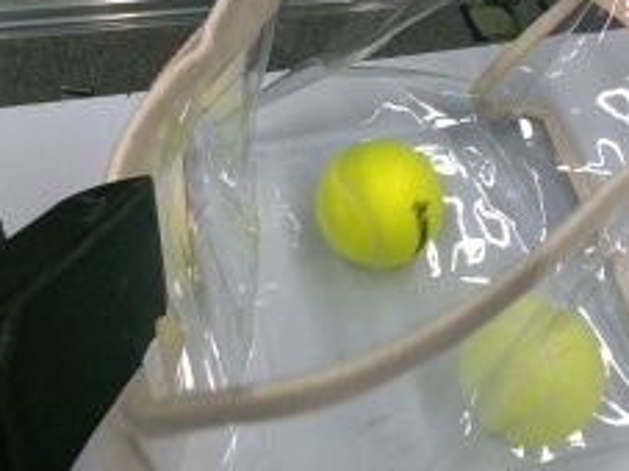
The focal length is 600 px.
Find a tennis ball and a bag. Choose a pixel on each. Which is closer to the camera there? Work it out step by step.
Tennis ball: at (378, 195), depth ≈ 29.4 cm
Bag: at (569, 59), depth ≈ 43.1 cm
Compare the depths: 29.4 < 43.1
Closer: tennis ball
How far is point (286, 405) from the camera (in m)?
0.101
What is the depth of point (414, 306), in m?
0.329
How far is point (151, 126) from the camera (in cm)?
12.2
